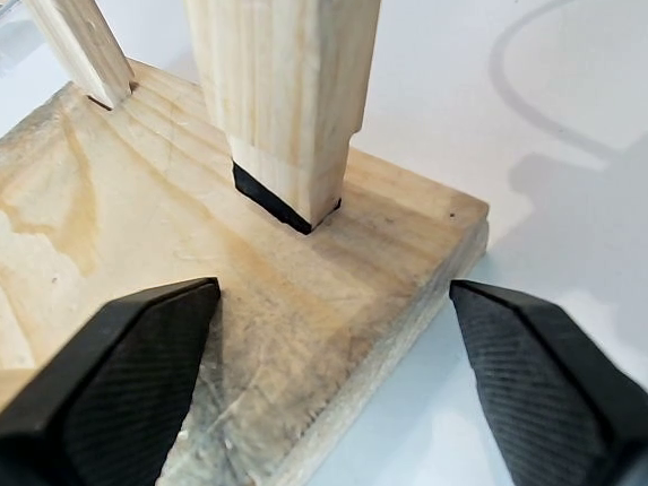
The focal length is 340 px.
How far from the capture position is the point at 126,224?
0.430 feet

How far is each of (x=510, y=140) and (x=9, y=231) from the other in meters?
0.220

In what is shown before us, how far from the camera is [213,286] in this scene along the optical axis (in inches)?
3.78

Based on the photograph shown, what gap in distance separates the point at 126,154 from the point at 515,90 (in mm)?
179

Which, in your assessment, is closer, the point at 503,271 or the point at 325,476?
the point at 325,476

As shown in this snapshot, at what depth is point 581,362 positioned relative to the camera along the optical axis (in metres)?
0.055

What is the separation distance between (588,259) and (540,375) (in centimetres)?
7.7

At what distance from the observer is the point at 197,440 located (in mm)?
80

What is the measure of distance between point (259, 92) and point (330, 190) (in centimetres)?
3.2

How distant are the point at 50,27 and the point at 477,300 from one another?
217 mm

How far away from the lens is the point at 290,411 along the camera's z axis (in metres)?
0.077

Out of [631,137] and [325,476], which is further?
[631,137]

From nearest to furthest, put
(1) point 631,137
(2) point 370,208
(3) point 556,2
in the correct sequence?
(2) point 370,208 → (1) point 631,137 → (3) point 556,2

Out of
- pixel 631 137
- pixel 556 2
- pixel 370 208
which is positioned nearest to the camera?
pixel 370 208

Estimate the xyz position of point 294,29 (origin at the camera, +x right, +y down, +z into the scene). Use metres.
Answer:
(-0.006, -0.040, 0.068)

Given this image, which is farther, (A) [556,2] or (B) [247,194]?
(A) [556,2]

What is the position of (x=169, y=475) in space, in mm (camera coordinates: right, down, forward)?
(-37, 55, 78)

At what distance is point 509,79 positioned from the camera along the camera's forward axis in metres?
0.169

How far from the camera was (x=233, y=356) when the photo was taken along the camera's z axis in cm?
8.9

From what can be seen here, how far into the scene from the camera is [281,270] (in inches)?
3.95

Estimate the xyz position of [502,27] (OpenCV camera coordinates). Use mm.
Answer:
(95, -114, 188)

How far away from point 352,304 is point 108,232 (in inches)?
3.96

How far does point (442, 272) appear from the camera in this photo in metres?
0.095
